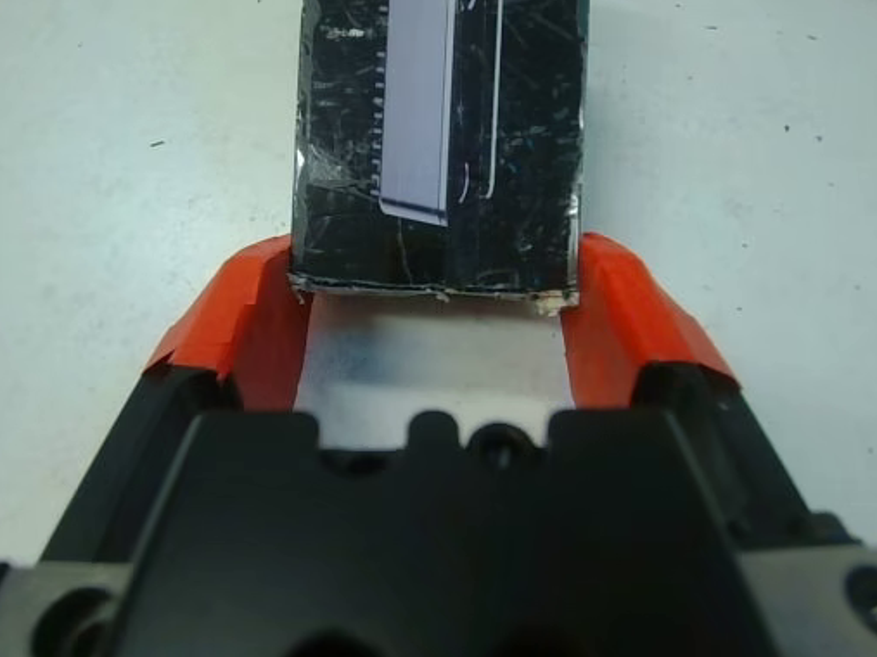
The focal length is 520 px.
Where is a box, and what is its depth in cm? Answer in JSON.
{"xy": [443, 38], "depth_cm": 10.7}
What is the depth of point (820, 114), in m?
0.169
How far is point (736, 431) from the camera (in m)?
0.071
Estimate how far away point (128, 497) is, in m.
0.062
